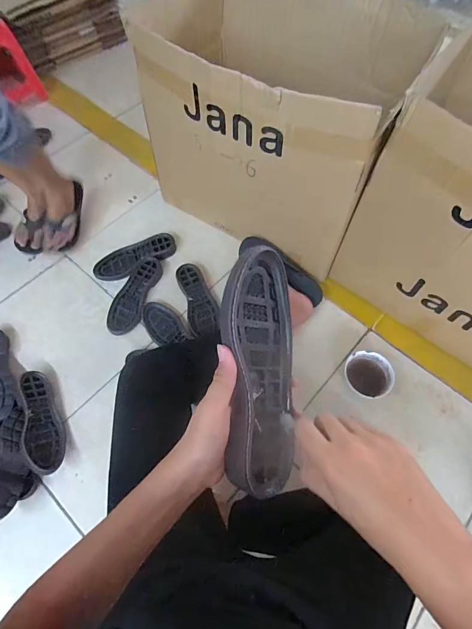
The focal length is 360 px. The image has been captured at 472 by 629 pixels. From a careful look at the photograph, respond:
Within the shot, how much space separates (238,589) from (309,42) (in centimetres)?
118.2

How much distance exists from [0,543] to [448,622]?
841mm

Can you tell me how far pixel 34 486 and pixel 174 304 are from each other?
53.1 cm

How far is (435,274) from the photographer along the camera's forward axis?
76.3 centimetres

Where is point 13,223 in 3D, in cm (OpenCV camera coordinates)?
(-67.8, -27.6, 110.8)

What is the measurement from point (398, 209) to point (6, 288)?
1.045 meters

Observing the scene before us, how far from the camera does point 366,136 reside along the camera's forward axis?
640 mm

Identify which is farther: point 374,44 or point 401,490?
point 374,44

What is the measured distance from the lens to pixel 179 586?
0.457 meters

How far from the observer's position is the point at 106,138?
1.790 m

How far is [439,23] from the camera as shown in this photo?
2.473 feet

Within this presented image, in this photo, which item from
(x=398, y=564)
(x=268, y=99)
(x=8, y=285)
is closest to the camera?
(x=398, y=564)

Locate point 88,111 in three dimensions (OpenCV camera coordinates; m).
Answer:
(-0.682, -0.943, 1.688)

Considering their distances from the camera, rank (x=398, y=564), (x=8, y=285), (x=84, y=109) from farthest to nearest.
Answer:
(x=84, y=109)
(x=8, y=285)
(x=398, y=564)

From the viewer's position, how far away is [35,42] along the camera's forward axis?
4.548 feet

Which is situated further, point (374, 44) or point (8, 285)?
point (8, 285)

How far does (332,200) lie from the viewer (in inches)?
31.78

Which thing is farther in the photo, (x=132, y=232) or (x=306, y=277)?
(x=132, y=232)

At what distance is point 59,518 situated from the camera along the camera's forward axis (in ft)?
2.532

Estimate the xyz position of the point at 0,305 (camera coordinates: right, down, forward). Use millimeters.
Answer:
(-663, -24, 1024)

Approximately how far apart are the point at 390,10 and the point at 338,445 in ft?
3.116

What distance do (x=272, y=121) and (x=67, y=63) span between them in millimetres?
1328

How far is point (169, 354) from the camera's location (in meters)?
0.710
